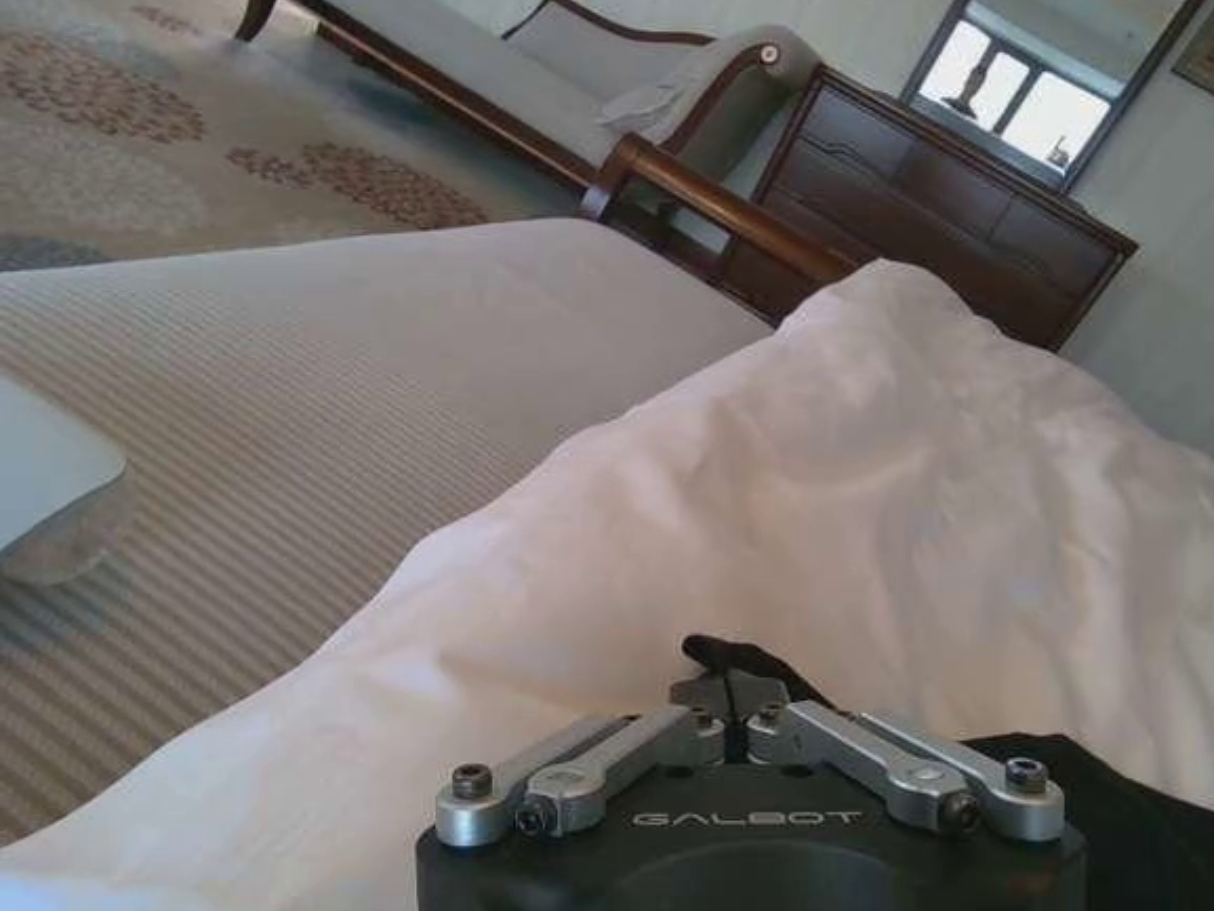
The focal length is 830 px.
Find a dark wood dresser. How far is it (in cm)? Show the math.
Location: (876, 181)
Edge pixels: (785, 131), (1091, 304)
Span in pixels = sqrt((1091 - 785)**2 + (304 - 131)**2) = 352 px
Real span ~ 114.7 cm
Distance = focal length * real span / span in pixels = 830 * 114.7 / 352 = 270.5 cm
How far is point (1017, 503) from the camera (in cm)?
57.6
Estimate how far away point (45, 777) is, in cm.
31.4
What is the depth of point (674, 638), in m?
0.23
